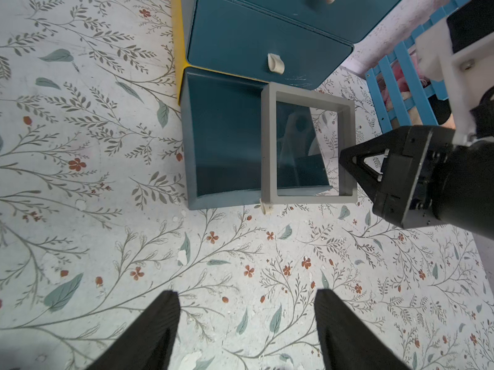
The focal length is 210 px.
how much sideways and how much vertical for the gripper to target the large grey square brooch box near (268, 150)
[inches]
=> right 0.6 and up 1.0
The large grey square brooch box near (268, 150): how far in front of the fingers, along the direction the hand points? [inches] Leave out the unit.
=> 4.8
